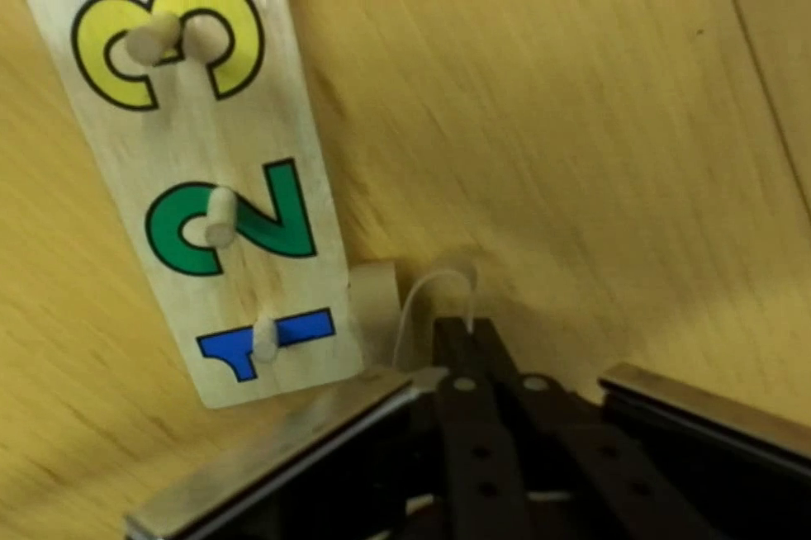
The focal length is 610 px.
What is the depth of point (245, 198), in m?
0.154
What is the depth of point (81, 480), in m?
0.211
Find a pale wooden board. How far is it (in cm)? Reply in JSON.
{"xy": [194, 125], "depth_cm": 14.4}
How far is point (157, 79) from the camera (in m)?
0.137
